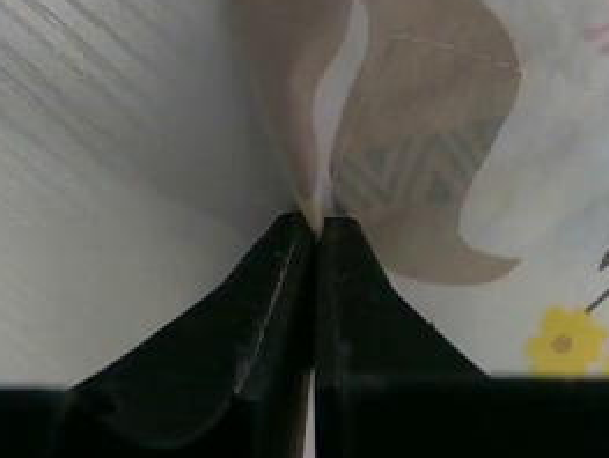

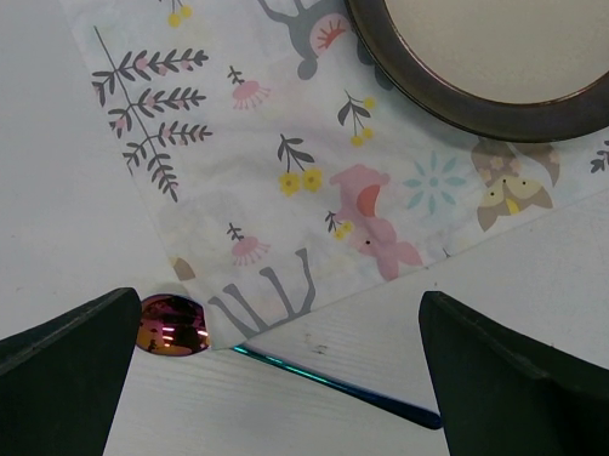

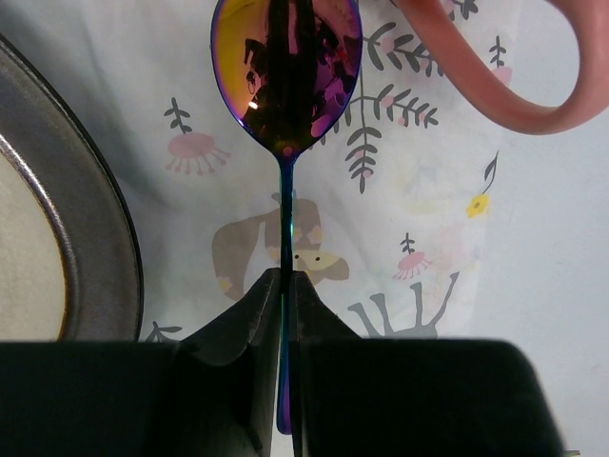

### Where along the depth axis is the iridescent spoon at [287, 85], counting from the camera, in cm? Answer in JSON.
{"answer_cm": 11.0}

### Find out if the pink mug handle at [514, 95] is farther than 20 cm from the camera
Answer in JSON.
{"answer": false}

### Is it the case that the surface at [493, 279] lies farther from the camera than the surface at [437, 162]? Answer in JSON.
{"answer": true}

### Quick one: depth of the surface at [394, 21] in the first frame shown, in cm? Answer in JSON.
{"answer_cm": 12.9}

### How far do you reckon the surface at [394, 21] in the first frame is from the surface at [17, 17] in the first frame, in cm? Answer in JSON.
{"answer_cm": 5.6}

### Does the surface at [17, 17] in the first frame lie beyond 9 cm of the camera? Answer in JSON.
{"answer": true}

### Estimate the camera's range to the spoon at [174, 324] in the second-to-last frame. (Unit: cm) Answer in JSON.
{"answer_cm": 27.9}

